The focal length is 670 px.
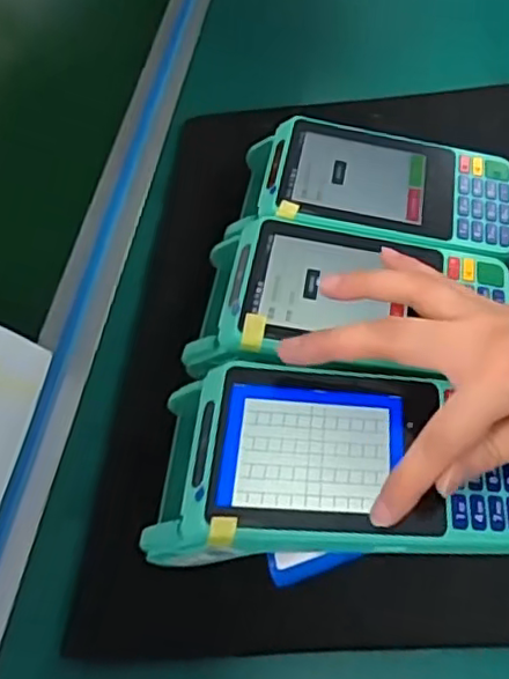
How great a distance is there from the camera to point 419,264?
13.05 inches

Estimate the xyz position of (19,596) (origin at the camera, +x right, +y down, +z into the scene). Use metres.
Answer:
(-0.119, 0.130, 0.432)

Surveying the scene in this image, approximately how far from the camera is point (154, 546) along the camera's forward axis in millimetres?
328

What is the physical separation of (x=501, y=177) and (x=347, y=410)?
175mm

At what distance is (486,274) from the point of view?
1.162ft

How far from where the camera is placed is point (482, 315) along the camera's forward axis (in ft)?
0.954

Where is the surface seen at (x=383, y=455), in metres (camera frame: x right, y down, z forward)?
(0.060, 0.050, 0.314)

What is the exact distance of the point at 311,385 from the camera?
327 millimetres

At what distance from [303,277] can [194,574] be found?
0.473 feet

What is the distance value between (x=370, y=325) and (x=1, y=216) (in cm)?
66.7

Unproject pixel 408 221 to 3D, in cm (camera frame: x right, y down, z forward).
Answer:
(8.7, -6.6, 36.6)

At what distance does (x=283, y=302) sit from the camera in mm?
344

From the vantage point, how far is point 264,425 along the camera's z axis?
1.042 feet

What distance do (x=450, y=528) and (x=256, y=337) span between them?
4.76 inches

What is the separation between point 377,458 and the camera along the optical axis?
313 millimetres

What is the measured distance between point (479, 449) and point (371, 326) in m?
0.067

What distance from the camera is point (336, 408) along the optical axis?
32.3cm
